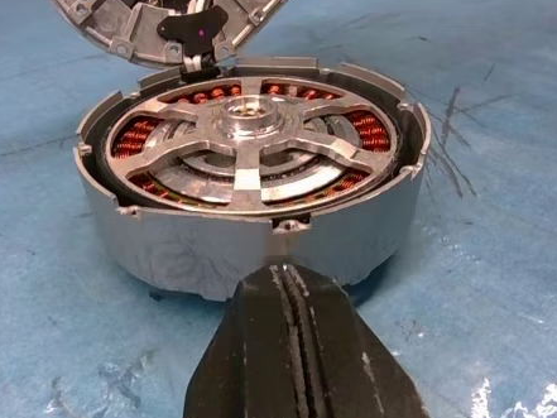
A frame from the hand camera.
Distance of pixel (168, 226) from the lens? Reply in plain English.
The camera sees pixel (168, 226) at a depth of 113 millimetres.
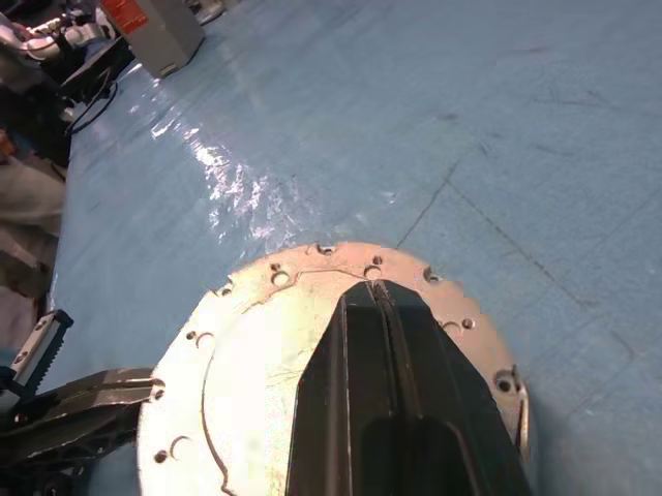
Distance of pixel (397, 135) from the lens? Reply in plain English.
The camera sees pixel (397, 135) at a depth of 247 millimetres.
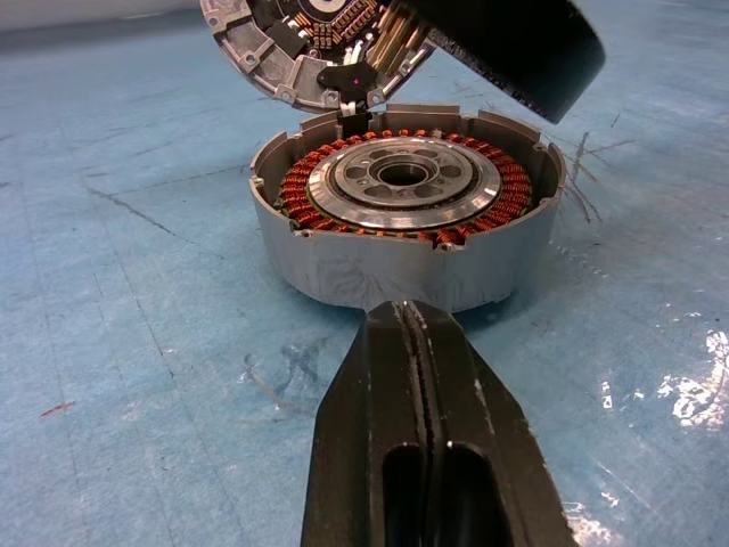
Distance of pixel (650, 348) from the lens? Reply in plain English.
The camera sees pixel (650, 348) at a depth of 127 millimetres.
